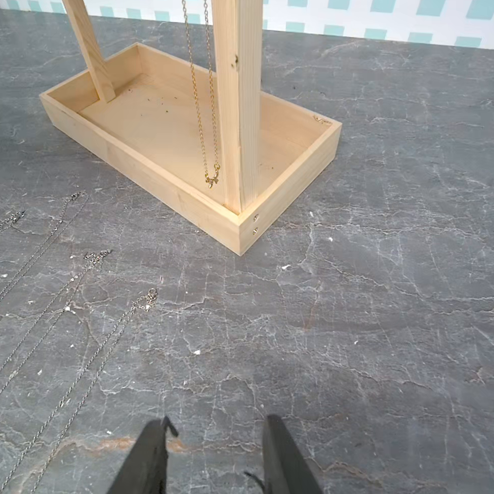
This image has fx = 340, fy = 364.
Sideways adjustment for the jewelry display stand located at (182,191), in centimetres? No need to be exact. left 3
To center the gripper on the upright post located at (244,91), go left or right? right
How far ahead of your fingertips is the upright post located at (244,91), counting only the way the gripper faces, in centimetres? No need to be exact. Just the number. 16
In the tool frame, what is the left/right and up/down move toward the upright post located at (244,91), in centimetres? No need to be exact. right 2 / up 8
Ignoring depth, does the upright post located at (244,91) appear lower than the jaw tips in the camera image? no
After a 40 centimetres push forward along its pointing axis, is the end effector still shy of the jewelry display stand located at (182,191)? no
